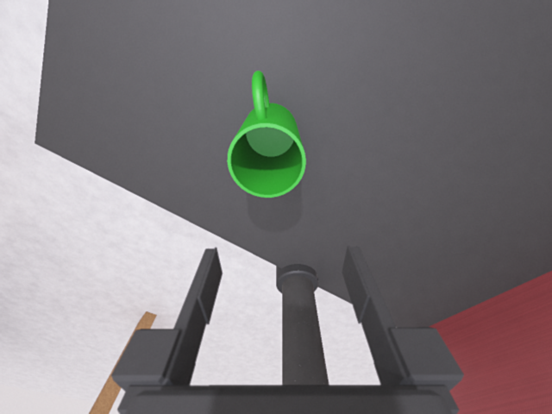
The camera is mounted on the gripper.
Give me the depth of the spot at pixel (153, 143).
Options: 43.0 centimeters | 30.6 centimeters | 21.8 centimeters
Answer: 30.6 centimeters
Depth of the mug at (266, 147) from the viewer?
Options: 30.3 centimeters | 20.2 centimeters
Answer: 30.3 centimeters
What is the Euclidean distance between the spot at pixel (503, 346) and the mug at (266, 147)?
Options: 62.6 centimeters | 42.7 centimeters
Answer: 62.6 centimeters
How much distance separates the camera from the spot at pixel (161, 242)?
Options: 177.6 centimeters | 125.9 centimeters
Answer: 125.9 centimeters
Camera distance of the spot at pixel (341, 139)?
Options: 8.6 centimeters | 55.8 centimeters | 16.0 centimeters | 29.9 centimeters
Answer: 29.9 centimeters
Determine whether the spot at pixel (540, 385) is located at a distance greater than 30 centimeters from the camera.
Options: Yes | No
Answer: Yes
